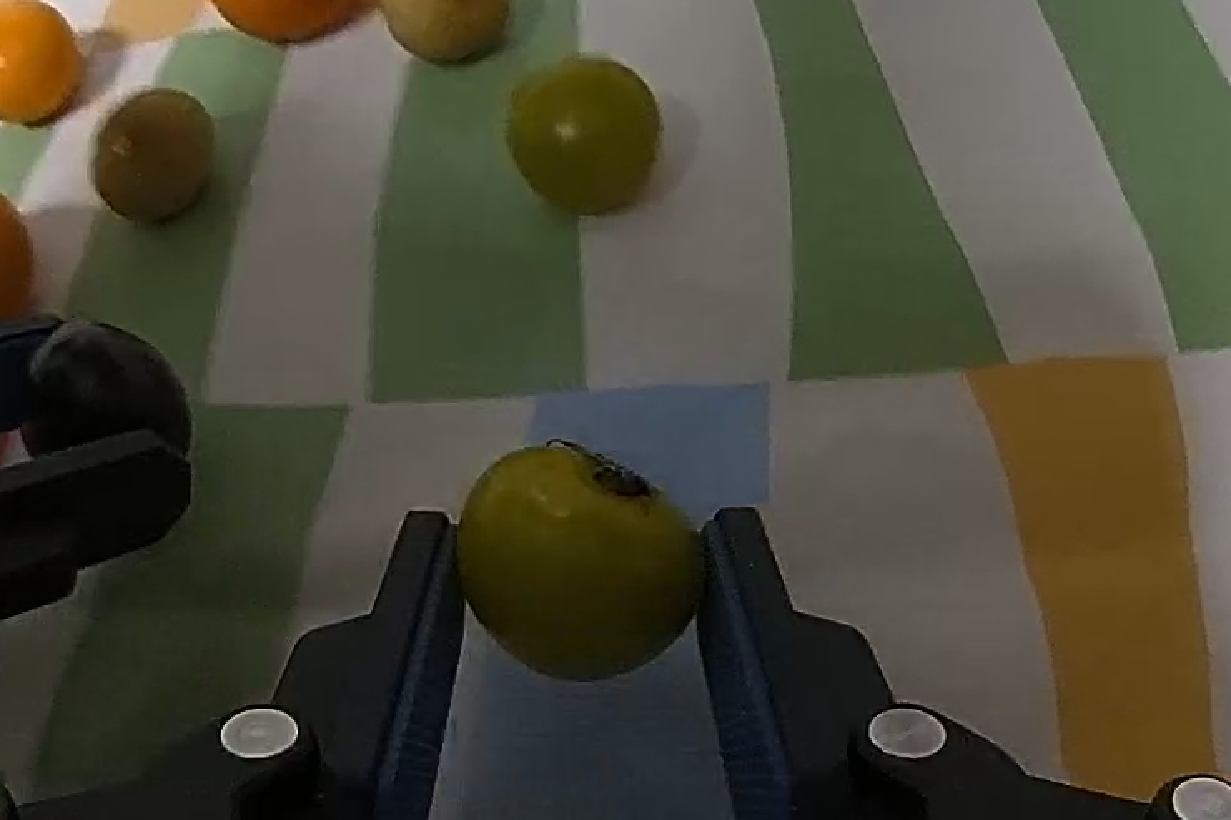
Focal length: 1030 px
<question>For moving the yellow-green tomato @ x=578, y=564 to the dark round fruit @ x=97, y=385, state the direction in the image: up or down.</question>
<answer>up</answer>
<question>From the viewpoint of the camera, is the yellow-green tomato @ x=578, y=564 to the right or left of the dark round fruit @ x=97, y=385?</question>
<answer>right</answer>
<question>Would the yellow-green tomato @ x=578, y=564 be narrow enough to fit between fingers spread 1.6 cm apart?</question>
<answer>no</answer>
